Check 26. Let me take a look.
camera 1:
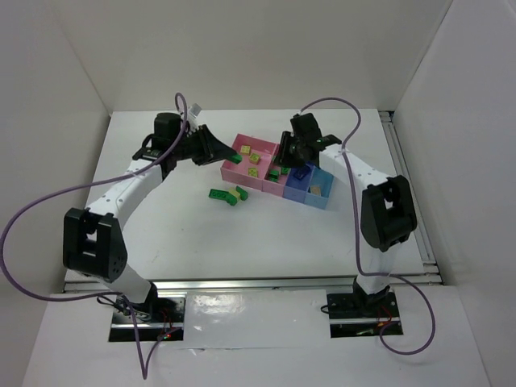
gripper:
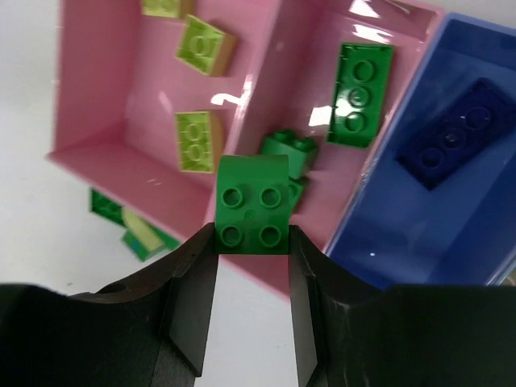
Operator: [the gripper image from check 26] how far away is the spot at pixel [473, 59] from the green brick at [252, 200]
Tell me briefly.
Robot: Roughly 154 millimetres in a straight line.
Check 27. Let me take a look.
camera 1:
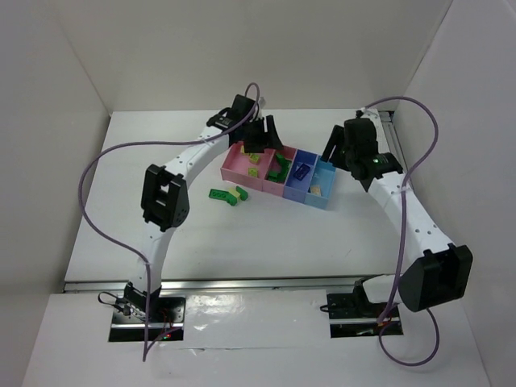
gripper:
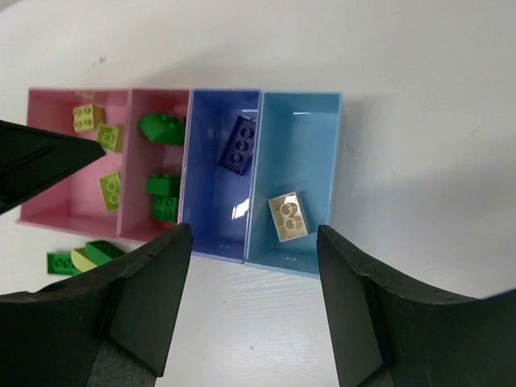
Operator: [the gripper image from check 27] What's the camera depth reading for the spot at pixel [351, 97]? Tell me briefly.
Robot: That's 343 millimetres.
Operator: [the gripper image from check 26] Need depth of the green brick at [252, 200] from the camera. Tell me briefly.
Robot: The depth is 133 millimetres.
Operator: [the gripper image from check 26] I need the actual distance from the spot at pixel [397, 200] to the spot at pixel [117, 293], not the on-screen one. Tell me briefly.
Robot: approx 194 millimetres
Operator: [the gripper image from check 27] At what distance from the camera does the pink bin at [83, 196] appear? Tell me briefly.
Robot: Approximately 438 millimetres.
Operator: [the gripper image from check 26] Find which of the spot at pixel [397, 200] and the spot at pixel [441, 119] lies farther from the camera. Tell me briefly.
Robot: The more distant is the spot at pixel [397, 200].
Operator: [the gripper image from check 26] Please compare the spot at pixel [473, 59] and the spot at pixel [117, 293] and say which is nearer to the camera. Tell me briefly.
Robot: the spot at pixel [117, 293]
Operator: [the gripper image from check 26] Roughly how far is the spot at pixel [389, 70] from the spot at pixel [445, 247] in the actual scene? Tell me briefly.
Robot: Roughly 122 millimetres.
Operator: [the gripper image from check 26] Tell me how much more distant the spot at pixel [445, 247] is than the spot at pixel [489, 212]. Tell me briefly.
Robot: Around 34 millimetres, I think.
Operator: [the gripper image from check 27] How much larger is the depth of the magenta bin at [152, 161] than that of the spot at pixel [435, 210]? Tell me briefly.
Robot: Estimated 61 millimetres.
